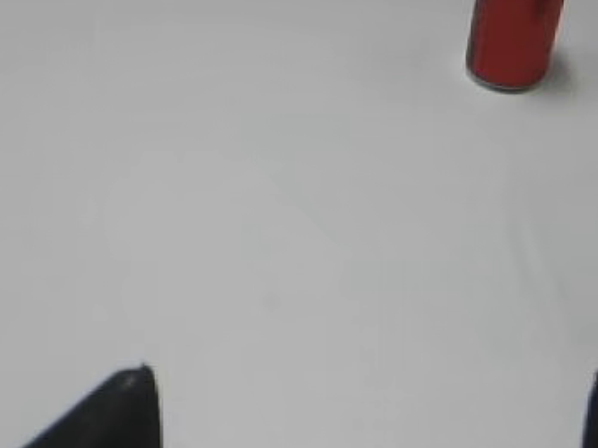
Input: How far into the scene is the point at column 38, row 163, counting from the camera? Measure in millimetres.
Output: 515
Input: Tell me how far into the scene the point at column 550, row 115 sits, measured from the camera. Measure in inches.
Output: 20.5
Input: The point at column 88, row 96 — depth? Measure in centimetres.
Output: 55.7
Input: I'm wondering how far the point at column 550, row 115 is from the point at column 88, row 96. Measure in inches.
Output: 11.7
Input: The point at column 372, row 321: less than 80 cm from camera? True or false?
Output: true
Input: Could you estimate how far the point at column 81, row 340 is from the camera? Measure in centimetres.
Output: 42.5
